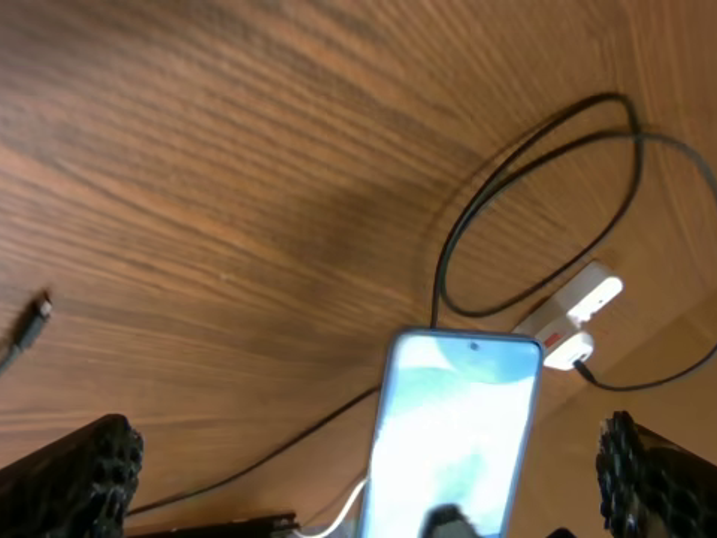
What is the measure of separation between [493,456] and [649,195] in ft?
1.069

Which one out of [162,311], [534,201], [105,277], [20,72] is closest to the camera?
[20,72]

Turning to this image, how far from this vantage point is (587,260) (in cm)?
46.8

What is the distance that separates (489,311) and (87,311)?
32.9cm

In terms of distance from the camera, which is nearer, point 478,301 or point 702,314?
point 478,301

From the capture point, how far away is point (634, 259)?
0.514 metres

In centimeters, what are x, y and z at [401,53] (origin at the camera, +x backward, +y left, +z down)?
(-22.6, -2.0, -10.1)

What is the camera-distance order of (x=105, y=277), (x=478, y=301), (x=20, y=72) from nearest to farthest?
(x=20, y=72) → (x=105, y=277) → (x=478, y=301)

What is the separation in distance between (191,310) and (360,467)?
1.333 ft

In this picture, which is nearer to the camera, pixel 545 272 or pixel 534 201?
pixel 534 201

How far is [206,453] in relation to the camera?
42.1 centimetres

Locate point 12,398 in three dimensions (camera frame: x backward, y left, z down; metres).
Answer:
(-0.279, 0.195, 0.073)

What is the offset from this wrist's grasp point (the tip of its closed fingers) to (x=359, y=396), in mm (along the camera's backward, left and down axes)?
(-372, 1, 89)

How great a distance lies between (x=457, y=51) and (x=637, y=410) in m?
0.738

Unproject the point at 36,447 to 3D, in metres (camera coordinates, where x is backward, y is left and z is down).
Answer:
(-0.319, 0.209, 0.116)

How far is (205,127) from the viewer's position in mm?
212

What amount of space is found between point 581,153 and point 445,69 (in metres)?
0.152

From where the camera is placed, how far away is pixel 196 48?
0.189m

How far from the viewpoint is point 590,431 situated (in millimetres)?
797

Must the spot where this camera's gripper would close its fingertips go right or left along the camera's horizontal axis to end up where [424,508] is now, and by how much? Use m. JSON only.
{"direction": "right", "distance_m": 0.028}

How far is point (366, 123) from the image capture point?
0.246 meters

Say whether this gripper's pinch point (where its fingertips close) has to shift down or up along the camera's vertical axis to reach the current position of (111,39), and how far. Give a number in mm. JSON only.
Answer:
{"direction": "up", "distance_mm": 116}

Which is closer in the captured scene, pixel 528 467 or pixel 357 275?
pixel 357 275

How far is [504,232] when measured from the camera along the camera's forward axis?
369 millimetres

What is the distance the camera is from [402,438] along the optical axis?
211mm

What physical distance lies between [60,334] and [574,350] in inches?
16.81

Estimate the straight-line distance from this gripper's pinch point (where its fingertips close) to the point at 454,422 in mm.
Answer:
129
